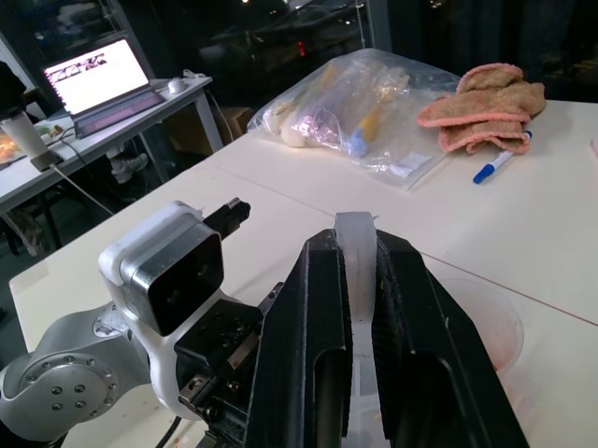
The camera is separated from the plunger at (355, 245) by 8.4 cm.
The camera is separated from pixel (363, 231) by 8.6 cm.
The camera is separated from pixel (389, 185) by 52.8 cm.
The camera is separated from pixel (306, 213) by 53.3 cm.
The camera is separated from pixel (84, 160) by 114.8 cm.
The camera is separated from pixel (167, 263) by 15.0 cm.
